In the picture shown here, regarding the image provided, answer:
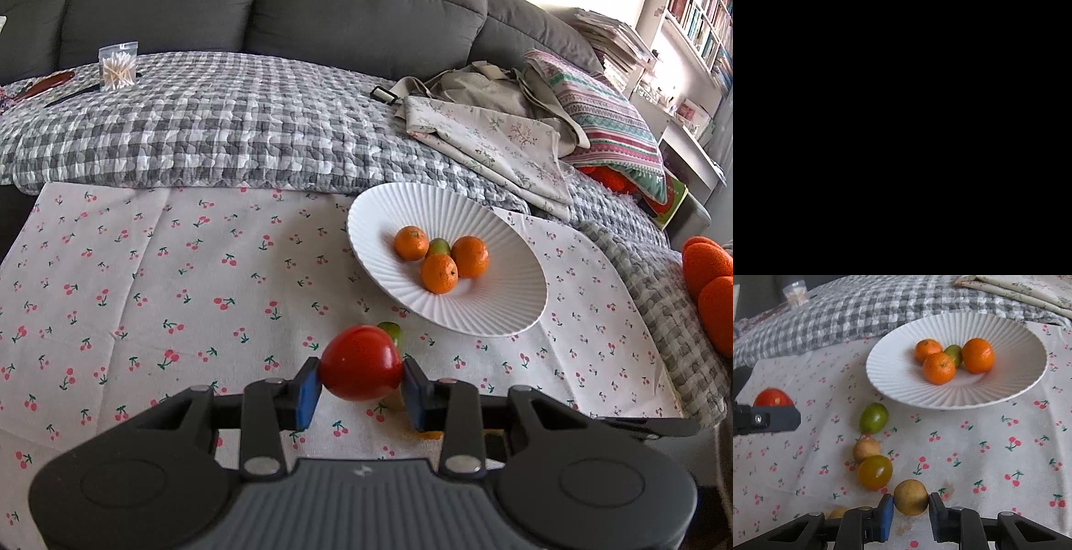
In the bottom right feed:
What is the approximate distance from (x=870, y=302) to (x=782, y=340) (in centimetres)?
22.7

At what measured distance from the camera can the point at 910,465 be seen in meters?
0.206

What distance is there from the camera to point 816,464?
23.2 centimetres

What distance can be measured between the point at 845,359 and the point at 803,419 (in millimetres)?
131

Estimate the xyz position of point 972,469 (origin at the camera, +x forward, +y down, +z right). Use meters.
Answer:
(0.185, 0.048, 0.060)

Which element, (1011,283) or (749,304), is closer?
(1011,283)

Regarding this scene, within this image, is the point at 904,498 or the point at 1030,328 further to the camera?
the point at 1030,328

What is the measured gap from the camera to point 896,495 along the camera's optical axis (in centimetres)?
13.3

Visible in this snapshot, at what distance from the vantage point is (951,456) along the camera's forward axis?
0.201 m

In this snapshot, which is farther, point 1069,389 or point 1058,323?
point 1058,323

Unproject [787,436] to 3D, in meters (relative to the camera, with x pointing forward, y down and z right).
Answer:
(0.284, 0.029, -0.157)

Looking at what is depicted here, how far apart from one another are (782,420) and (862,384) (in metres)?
0.176

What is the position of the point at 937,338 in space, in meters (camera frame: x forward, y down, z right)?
(0.320, -0.109, 0.049)

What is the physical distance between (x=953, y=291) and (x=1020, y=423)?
0.958 ft

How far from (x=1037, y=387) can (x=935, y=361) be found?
0.124 meters

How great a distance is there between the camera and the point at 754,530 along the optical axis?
0.190 metres

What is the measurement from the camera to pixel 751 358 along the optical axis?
509mm

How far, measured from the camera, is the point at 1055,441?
182mm

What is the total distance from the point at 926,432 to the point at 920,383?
0.206 feet

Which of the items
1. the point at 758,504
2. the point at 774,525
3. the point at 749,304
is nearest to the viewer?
the point at 774,525

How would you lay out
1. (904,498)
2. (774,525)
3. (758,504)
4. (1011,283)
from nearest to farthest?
(904,498)
(774,525)
(758,504)
(1011,283)

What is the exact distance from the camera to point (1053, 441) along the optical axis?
182 millimetres

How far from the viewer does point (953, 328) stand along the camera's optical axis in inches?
12.60
